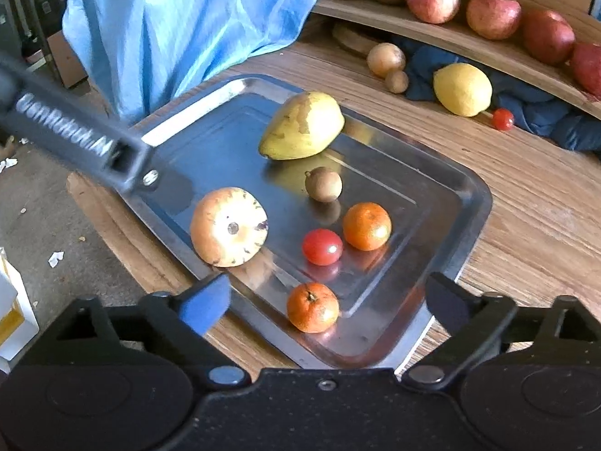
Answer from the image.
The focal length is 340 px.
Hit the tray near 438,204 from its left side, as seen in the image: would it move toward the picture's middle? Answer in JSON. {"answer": "no"}
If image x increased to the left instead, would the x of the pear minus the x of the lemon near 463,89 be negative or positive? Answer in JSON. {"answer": "positive"}
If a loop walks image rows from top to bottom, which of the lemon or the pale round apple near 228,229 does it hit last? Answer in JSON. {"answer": "the pale round apple"}
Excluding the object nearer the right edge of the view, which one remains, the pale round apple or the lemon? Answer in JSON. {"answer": "the pale round apple"}
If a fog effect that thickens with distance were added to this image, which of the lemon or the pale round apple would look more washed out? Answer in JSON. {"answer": "the lemon"}
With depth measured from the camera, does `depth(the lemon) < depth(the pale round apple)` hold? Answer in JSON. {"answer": "no"}
